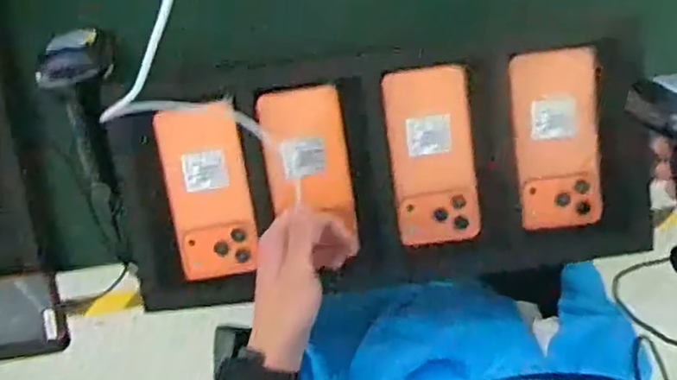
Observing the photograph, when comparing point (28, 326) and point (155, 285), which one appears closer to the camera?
point (155, 285)

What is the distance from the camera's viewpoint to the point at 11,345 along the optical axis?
75.2cm

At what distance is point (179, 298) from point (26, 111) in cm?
26.5

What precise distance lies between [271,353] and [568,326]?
28.9 cm

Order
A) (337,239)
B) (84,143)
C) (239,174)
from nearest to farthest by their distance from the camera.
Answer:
1. (337,239)
2. (239,174)
3. (84,143)

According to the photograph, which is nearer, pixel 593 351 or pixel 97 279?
pixel 593 351

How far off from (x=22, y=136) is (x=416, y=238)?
43.4cm

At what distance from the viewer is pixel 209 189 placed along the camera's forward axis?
637 millimetres

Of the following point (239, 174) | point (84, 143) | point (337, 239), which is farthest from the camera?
point (84, 143)

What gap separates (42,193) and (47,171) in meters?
0.026

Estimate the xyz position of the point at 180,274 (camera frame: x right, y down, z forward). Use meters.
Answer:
(-0.152, 0.081, 0.650)

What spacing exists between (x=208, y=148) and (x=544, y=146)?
316 millimetres

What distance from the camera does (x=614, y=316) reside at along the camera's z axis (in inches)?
26.18

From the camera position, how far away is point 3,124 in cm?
72.8

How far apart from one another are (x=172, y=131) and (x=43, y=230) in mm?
226

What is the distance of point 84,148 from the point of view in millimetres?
708

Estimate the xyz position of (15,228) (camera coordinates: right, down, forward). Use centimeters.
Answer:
(-35.9, 4.3, 74.5)

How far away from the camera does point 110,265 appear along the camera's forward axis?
2.472 feet

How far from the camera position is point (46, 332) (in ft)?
2.418

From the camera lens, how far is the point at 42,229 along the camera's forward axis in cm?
74.1

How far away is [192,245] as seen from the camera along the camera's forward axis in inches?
25.30

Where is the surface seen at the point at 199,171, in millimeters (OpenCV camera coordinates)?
(-131, -18, 634)

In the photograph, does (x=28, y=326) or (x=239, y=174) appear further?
(x=28, y=326)
